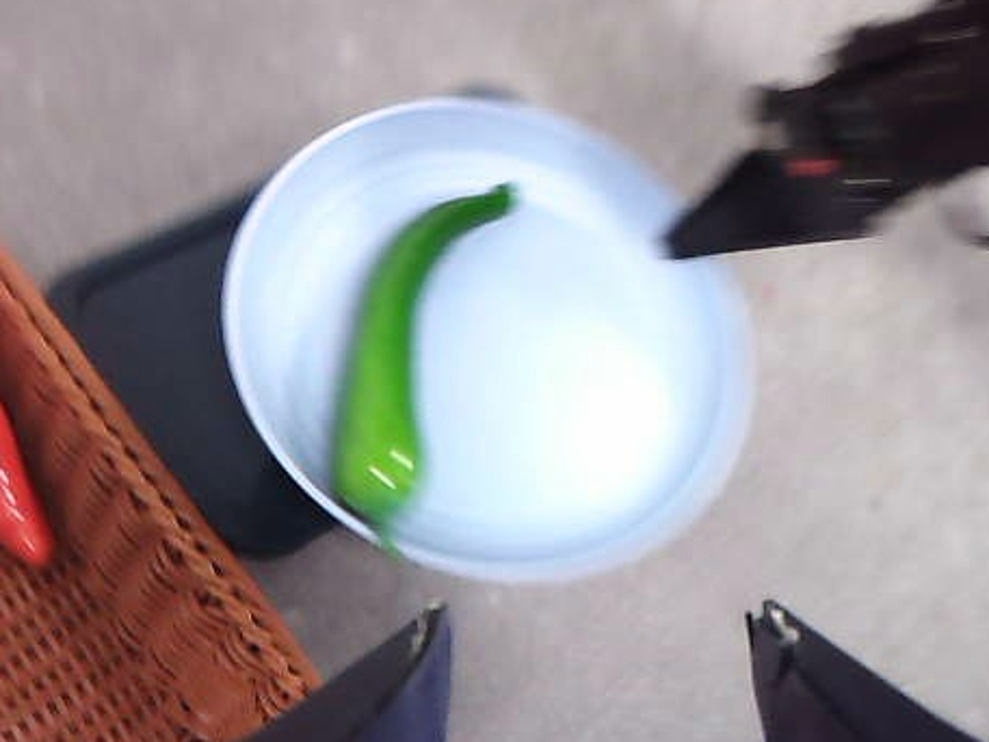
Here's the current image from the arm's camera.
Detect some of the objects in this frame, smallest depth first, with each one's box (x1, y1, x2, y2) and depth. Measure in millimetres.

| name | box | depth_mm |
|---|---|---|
| green chili pepper | [333, 184, 515, 541] | 346 |
| black tray | [50, 190, 333, 556] | 432 |
| white bowl | [223, 100, 751, 582] | 445 |

